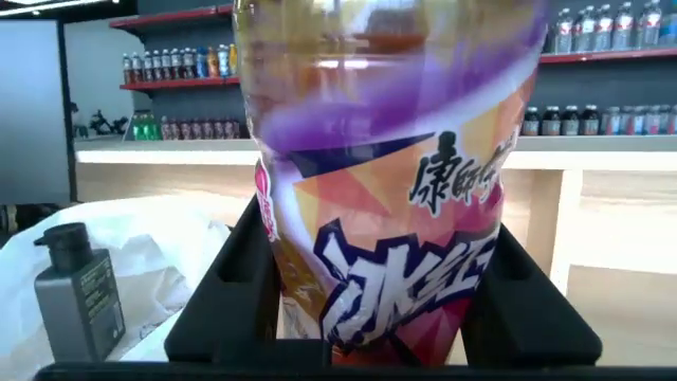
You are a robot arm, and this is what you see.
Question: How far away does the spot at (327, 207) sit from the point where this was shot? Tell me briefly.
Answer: Roughly 2.7 in from the viewpoint.

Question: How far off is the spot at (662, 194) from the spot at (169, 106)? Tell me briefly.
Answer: Around 93.6 in, point to point.

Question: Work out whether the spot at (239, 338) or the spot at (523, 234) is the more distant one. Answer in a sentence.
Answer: The spot at (523, 234) lies farther out.

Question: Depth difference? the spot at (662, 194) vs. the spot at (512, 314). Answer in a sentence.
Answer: The spot at (662, 194) is farther by 13.6 in.

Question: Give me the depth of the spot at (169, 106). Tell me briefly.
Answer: Close to 87.1 in.

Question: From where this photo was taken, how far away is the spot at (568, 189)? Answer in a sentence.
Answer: It's roughly 14.7 in from the lens.

